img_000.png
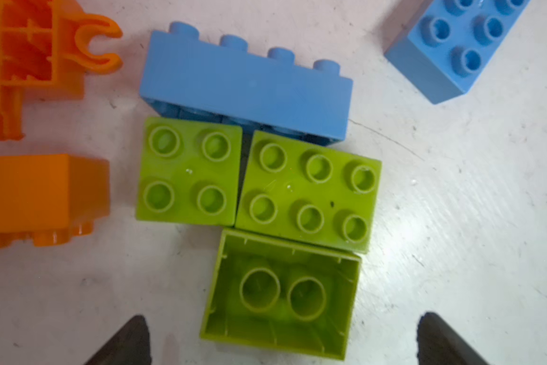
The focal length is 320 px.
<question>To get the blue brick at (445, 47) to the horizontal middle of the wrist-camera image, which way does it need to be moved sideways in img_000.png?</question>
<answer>left</answer>
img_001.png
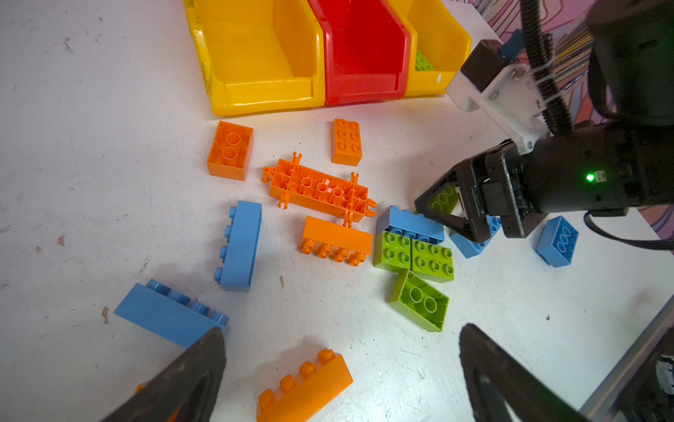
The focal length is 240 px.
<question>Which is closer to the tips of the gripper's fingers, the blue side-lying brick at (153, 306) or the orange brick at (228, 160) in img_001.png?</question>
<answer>blue side-lying brick</answer>
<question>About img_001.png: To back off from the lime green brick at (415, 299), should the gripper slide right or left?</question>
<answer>left</answer>
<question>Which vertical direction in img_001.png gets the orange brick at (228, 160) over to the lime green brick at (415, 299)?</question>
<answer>down</answer>
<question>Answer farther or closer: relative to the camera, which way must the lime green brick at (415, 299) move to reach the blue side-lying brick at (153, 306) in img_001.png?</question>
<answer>closer</answer>
